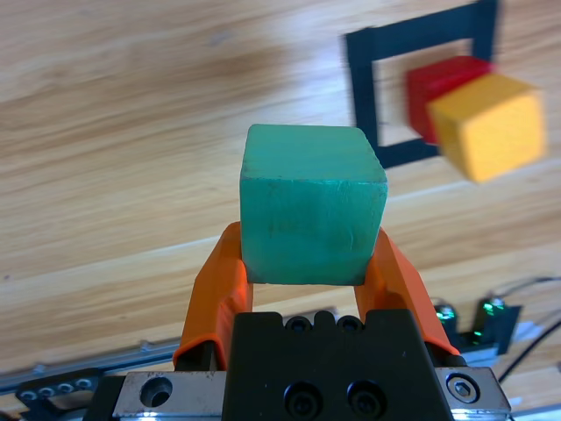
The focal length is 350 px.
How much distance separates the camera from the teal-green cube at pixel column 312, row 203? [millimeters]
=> 101 millimeters
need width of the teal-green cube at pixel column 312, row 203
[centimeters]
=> 4.2 centimeters
